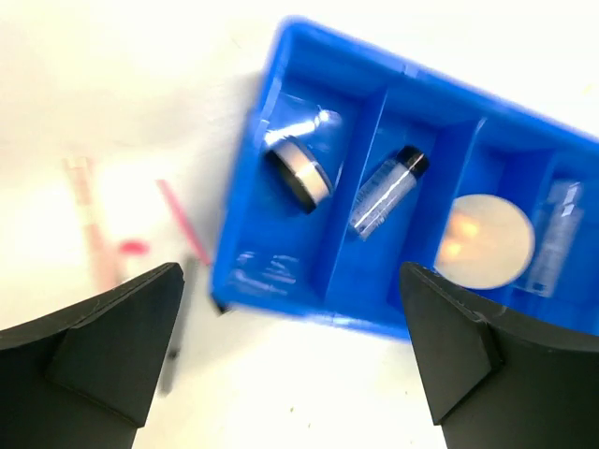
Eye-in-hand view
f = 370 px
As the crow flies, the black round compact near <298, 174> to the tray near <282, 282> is 103 millimetres.
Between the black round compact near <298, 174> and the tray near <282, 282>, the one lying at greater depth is the tray.
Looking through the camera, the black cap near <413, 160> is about 320 millimetres away.
